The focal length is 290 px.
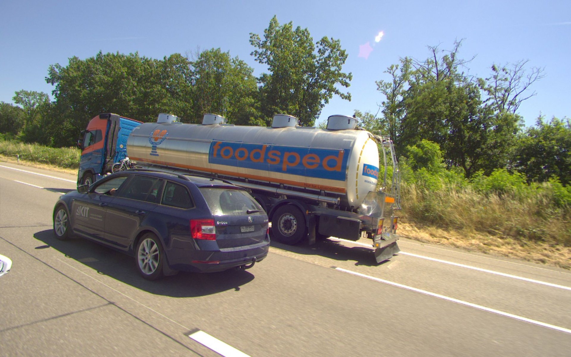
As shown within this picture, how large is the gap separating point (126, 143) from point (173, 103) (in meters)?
27.1

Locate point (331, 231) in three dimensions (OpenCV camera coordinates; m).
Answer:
(1.09, 1.05, 7.22)

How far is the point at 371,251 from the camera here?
846 cm

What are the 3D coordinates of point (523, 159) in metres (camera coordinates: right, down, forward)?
(16.85, -1.85, 20.92)

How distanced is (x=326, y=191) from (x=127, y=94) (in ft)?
152

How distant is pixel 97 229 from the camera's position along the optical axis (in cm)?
473

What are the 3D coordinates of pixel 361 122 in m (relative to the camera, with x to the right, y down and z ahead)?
(1.98, -1.63, 7.78)

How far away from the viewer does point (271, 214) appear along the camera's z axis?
10.9 feet

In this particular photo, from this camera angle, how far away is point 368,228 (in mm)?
6823

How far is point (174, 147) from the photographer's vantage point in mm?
10572

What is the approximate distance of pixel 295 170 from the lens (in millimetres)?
8052

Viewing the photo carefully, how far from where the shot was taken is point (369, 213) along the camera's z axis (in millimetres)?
7673

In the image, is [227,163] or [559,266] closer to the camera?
[227,163]

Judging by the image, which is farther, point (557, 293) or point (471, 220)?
point (471, 220)

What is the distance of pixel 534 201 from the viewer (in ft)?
44.1

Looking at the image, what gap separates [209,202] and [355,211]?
511 cm

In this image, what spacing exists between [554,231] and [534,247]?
127 cm

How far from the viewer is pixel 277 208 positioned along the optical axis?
342 centimetres

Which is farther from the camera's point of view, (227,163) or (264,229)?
(227,163)

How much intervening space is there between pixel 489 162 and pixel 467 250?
599 inches

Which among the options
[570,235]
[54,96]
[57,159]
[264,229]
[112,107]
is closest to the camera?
[264,229]

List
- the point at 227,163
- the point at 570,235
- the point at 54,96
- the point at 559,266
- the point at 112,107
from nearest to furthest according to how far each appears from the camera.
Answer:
the point at 227,163 < the point at 559,266 < the point at 570,235 < the point at 112,107 < the point at 54,96

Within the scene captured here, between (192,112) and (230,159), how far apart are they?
36.2 meters
